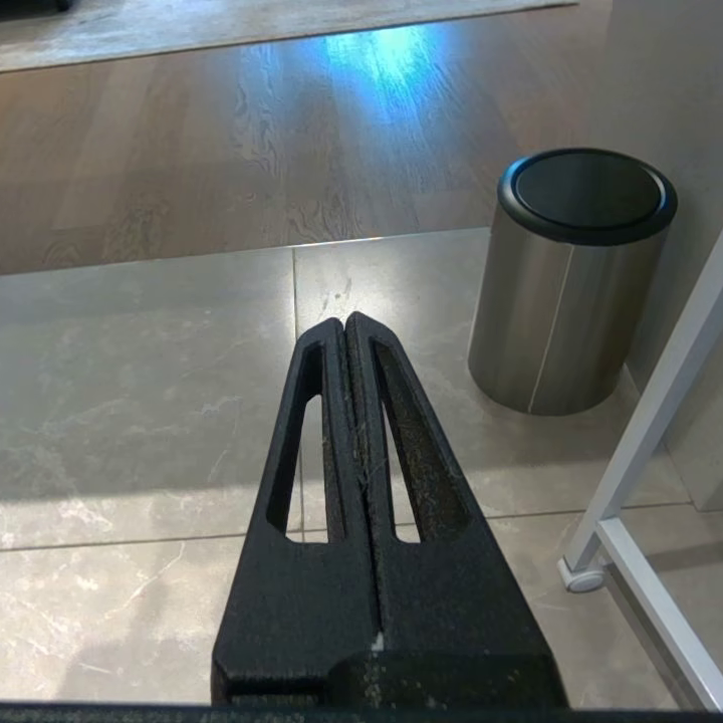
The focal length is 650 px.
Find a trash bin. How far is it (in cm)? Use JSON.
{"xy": [583, 197], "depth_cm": 77.6}
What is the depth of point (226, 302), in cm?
114.8
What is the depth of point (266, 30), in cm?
192.3
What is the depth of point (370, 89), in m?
1.625
